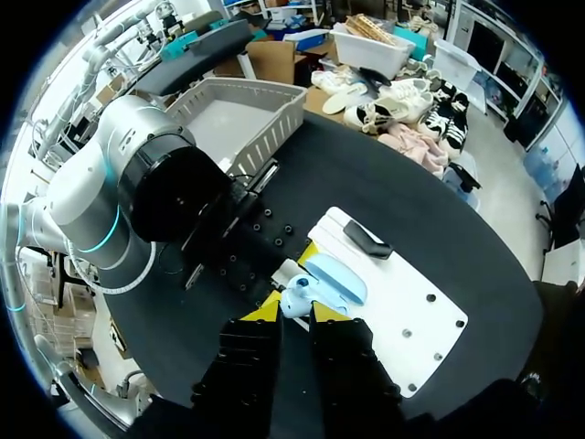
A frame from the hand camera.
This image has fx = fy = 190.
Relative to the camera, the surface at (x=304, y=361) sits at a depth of 0.226 metres.
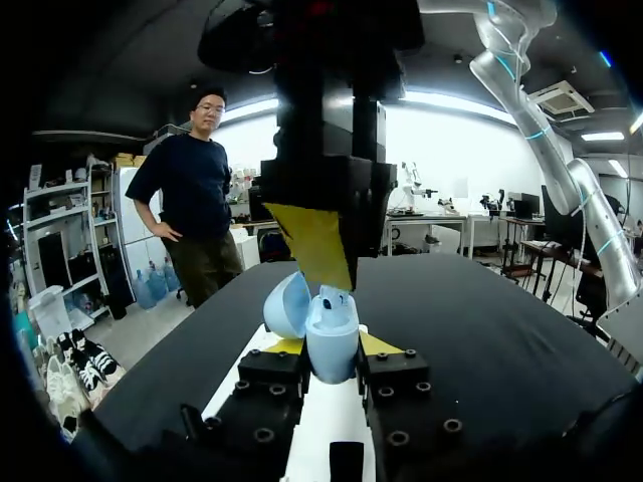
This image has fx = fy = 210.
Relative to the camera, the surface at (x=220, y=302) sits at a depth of 0.394 metres.
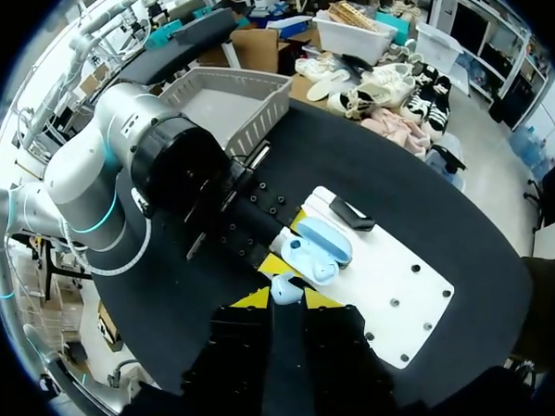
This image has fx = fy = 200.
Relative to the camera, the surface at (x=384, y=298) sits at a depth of 0.227 metres.
